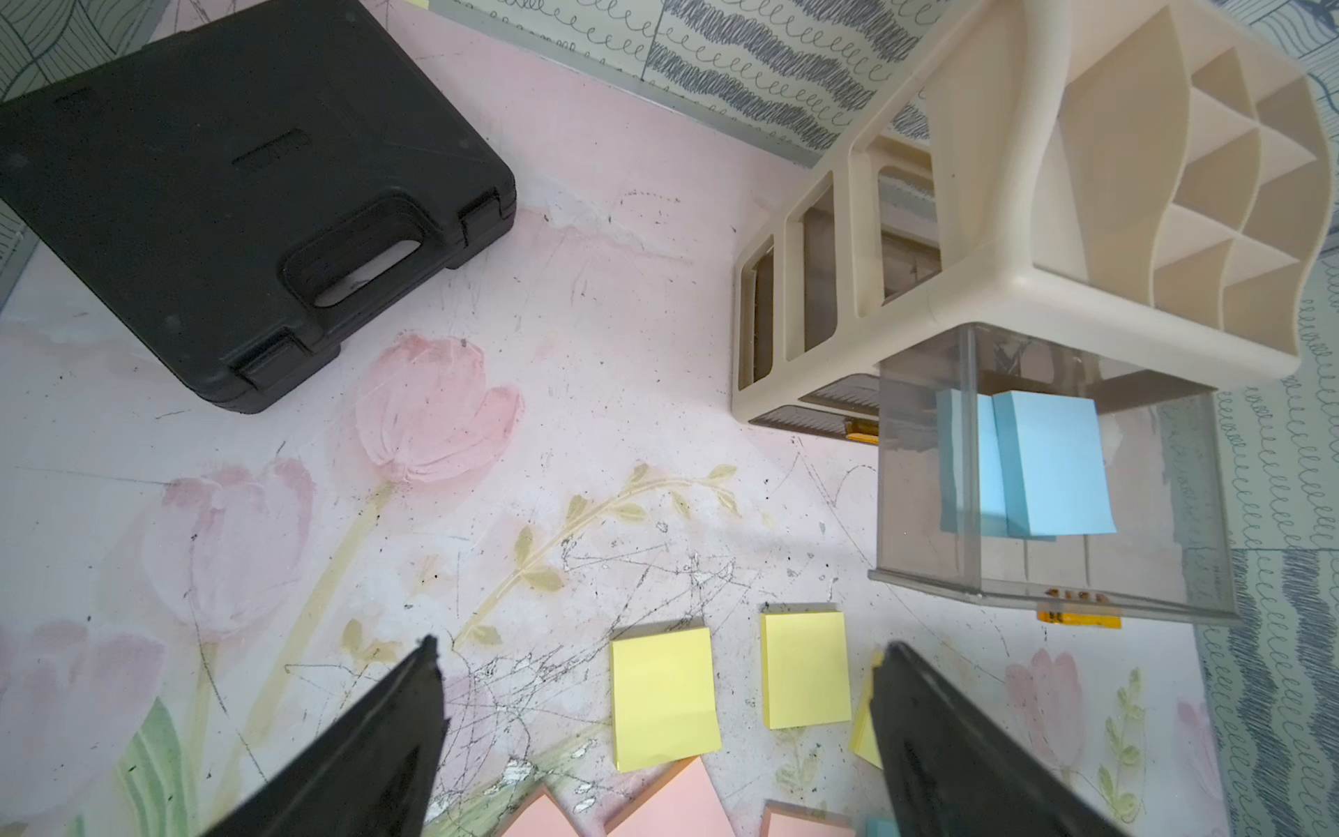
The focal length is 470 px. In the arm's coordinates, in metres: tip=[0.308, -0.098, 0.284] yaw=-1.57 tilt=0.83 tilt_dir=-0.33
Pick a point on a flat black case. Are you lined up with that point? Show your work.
Flat black case: at (217, 181)
Spot straight below the gripper: (539, 595)
Gap right in the picture: about -0.205 m
Gap up in the picture: about 0.222 m
Picture right, in the arm's axes = (cos(yaw), sin(yaw)) = (cos(-1.57), sin(-1.57)) = (0.001, -1.000)
Picture up, in the arm's axes = (-sin(yaw), cos(yaw)) = (1.000, 0.001)
Move = gap right * picture right + gap up * picture up = -0.205 * (0.001, -1.000) + 0.222 * (1.000, 0.001) = (0.222, 0.205) m
Goal = tip + move = (0.308, -0.098) + (0.222, 0.205) = (0.530, 0.107) m
Length of the move = sqrt(0.222^2 + 0.205^2) = 0.302 m
Lined up (within 0.02 m)? 0.302 >= 0.02, so no
